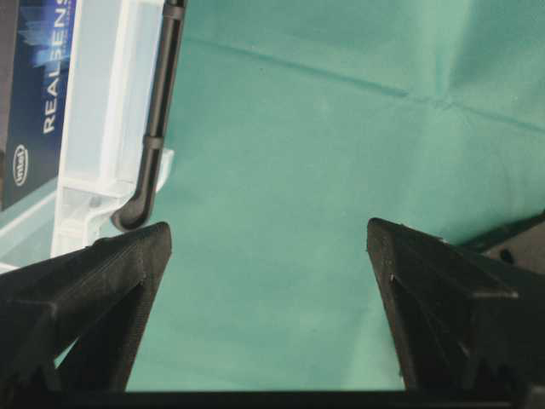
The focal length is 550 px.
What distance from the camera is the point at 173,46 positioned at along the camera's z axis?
0.249 metres

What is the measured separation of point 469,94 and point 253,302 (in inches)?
8.03

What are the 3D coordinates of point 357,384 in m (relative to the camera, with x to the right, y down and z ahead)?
(0.067, 0.131, 0.421)

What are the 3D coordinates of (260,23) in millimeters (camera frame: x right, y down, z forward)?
(-5, -116, 341)

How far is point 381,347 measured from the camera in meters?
0.409

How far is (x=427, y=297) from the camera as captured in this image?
11.4 centimetres

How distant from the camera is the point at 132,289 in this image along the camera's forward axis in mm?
133

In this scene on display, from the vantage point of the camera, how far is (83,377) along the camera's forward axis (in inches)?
4.62

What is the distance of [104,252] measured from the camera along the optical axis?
120 millimetres

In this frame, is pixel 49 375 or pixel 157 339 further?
pixel 157 339

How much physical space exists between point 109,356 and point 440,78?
28.7 cm

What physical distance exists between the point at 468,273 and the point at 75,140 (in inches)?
5.76

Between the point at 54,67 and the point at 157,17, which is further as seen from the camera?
the point at 54,67

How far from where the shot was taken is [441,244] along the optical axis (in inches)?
4.88

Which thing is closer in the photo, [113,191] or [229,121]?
[113,191]

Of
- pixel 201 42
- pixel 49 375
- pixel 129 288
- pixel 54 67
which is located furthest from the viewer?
pixel 201 42

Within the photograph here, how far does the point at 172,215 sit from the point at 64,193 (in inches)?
7.16

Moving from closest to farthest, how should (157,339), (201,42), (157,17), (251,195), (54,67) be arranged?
(157,17) → (54,67) → (201,42) → (251,195) → (157,339)

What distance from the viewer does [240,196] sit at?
37.9 centimetres

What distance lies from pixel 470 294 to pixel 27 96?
0.225 m

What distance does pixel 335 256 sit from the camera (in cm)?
38.8

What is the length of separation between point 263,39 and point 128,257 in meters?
0.248

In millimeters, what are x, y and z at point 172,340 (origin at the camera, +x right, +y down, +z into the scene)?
(-73, 97, 421)
